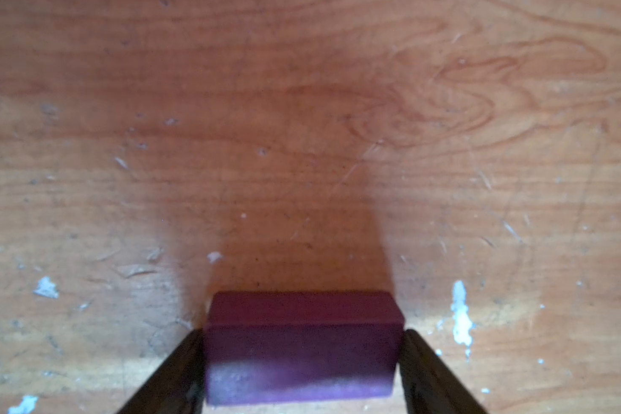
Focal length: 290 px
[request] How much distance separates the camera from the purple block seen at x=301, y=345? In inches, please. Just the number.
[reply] 3.3
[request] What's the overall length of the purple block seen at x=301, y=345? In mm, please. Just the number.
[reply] 57
